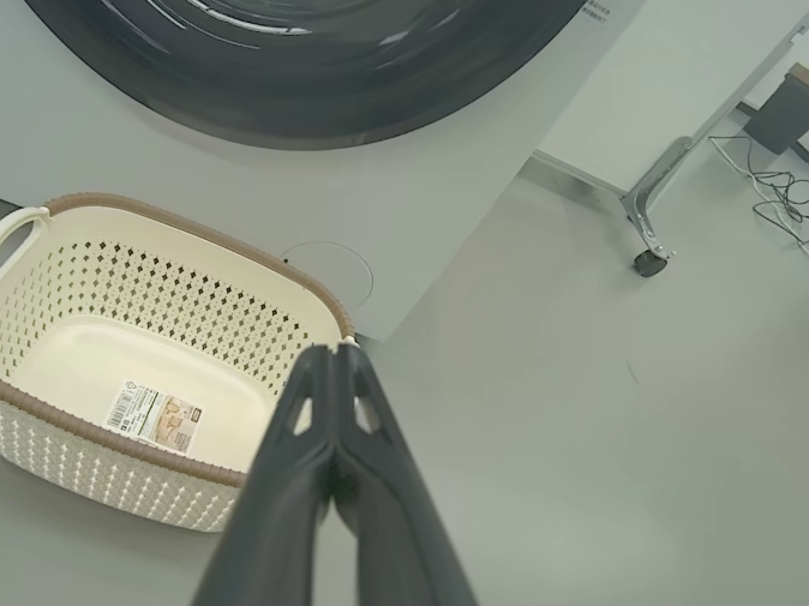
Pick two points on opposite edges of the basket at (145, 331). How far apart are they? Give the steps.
Actual span ≈ 24.2 cm
Edge pixels: (77, 492), (192, 223)
Apparent span = √((192 − 77)² + (492 − 223)²) = 293 px
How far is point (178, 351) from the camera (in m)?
0.595
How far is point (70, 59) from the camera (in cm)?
50.3
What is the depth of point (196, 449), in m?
0.529
